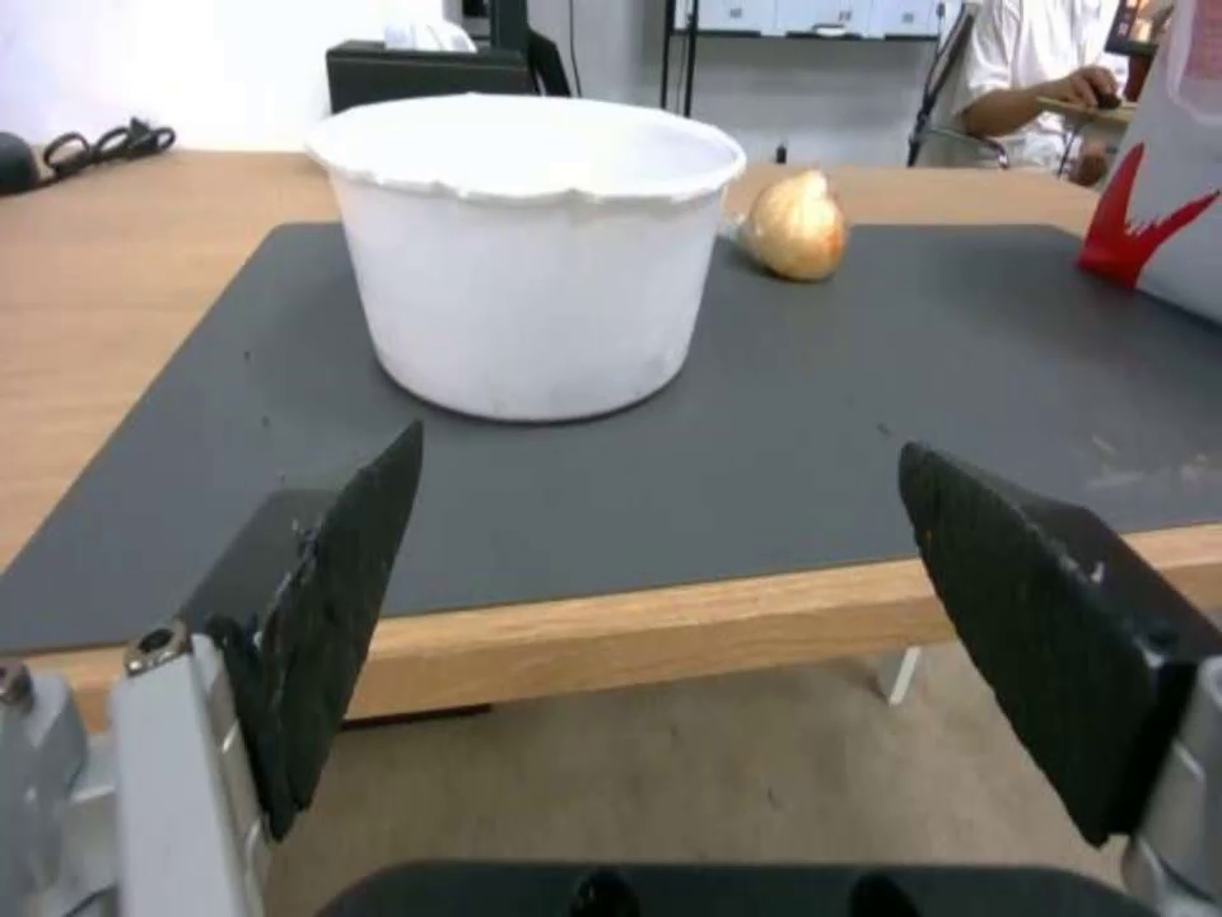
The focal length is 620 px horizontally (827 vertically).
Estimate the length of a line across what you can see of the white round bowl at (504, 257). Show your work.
Actual size ≈ 18.5 cm
Opposite edges: (350, 253), (707, 263)
Size in pixels = √((707 - 350)² + (263 - 253)²) = 357 px
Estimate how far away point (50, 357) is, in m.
0.360
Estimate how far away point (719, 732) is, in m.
1.189
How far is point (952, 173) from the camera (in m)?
0.872
